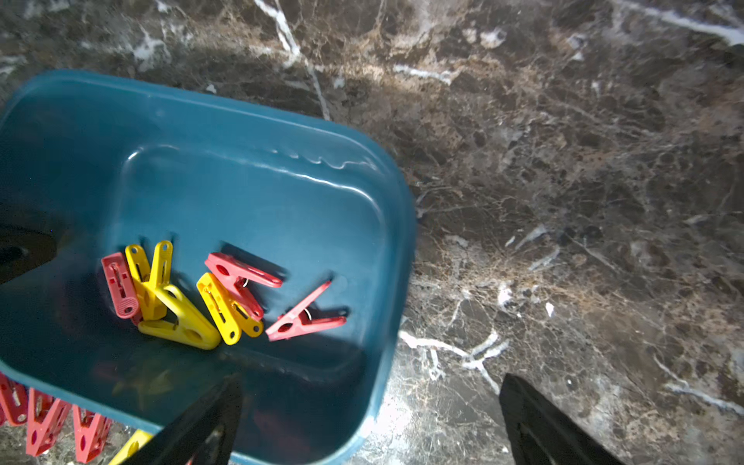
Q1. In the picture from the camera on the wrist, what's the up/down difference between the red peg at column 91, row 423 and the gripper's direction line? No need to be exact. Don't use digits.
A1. down thirteen centimetres

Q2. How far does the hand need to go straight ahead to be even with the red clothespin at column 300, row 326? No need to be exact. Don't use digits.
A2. eight centimetres

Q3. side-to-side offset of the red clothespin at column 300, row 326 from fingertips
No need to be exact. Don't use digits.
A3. left five centimetres

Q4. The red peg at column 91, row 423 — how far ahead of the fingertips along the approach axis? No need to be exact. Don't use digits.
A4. six centimetres

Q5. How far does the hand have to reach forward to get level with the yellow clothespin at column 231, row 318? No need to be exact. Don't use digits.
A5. eight centimetres

